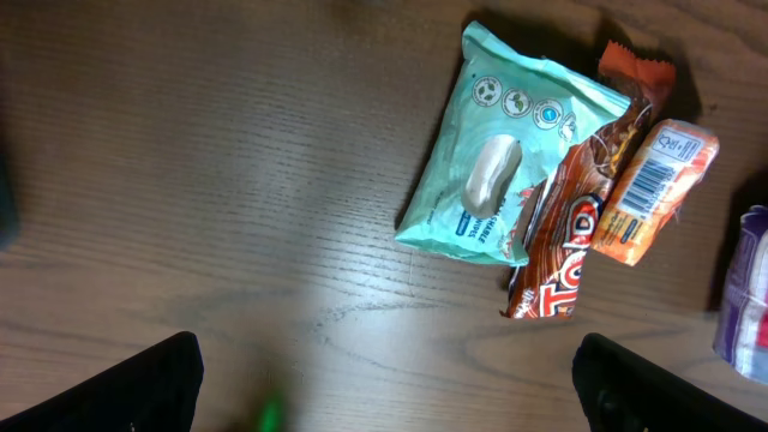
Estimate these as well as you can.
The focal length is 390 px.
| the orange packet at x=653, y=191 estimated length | 8 cm |
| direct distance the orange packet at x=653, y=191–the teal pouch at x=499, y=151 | 9 cm |
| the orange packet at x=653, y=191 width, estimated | 3 cm |
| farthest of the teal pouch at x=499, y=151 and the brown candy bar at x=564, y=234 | The brown candy bar |
